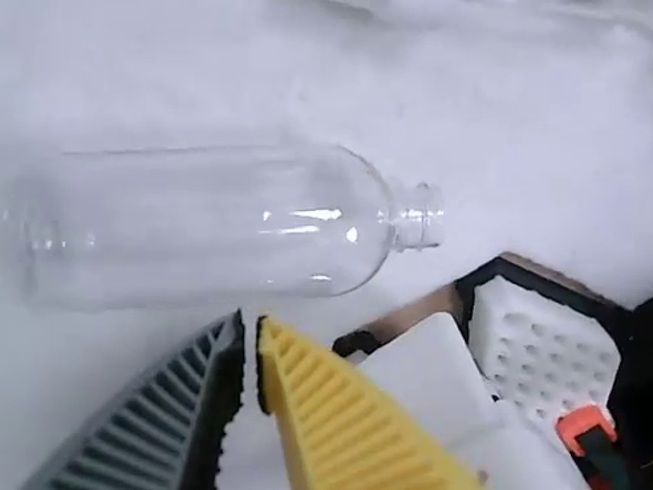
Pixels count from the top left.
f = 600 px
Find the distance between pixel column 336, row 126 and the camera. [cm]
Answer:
17.3 cm
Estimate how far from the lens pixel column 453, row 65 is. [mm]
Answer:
169 mm
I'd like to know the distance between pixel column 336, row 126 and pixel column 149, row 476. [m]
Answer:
0.114 m
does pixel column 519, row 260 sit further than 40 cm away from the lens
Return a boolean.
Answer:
False
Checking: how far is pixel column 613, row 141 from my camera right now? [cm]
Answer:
18.7 cm
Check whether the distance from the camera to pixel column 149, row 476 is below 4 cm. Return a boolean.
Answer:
False
